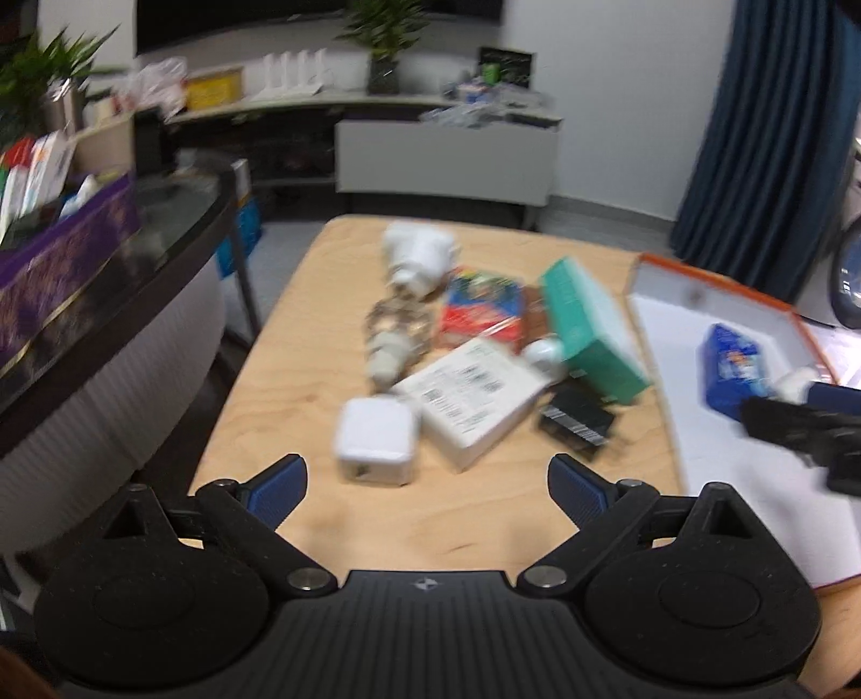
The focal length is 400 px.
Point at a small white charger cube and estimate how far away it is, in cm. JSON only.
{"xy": [374, 436], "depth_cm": 20.8}
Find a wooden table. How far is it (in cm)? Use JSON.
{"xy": [301, 377], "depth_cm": 27.2}
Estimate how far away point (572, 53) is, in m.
1.067
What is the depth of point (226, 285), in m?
1.009
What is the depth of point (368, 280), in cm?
36.6
